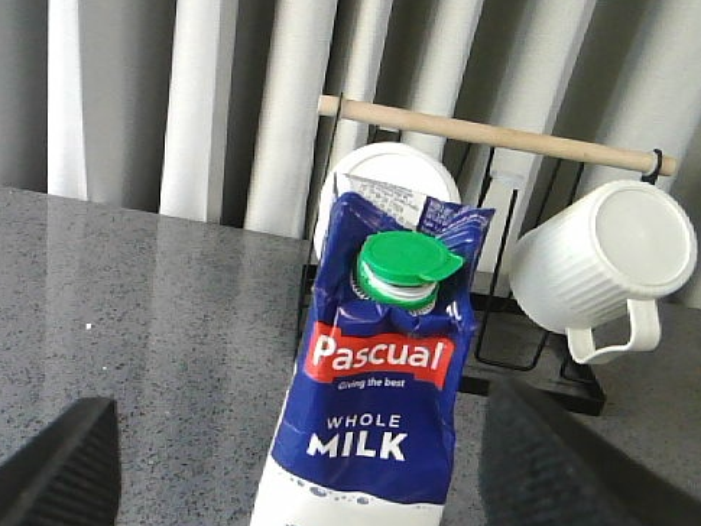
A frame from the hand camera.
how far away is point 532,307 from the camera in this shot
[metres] 0.493
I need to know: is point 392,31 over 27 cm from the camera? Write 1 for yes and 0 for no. 1
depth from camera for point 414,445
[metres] 0.253
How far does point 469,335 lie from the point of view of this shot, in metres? 0.232
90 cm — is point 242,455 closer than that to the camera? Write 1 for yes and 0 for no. 1
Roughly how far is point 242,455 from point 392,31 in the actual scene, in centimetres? 36.6
